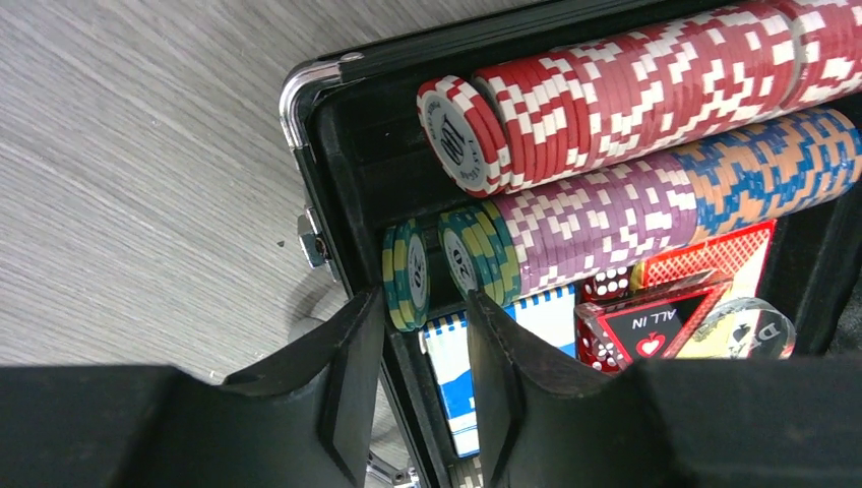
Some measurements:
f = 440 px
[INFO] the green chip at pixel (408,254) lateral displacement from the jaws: 0.4 centimeters to the left
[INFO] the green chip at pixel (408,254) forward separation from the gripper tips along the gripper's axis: 0.9 centimeters
